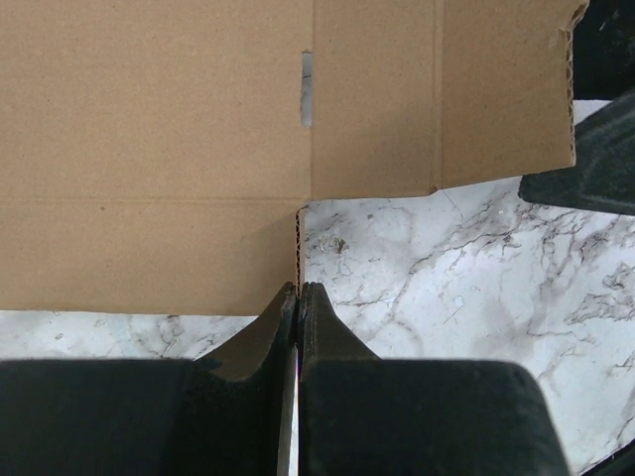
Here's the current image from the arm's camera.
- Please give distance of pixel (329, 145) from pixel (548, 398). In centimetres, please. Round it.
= 24
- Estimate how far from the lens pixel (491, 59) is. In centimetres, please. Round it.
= 15
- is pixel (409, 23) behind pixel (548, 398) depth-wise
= nope
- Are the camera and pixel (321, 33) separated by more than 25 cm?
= nope
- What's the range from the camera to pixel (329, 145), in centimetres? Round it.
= 16
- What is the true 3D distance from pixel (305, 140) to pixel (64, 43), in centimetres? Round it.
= 11
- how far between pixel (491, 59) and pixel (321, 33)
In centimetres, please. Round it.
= 7
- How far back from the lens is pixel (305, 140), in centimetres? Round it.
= 16
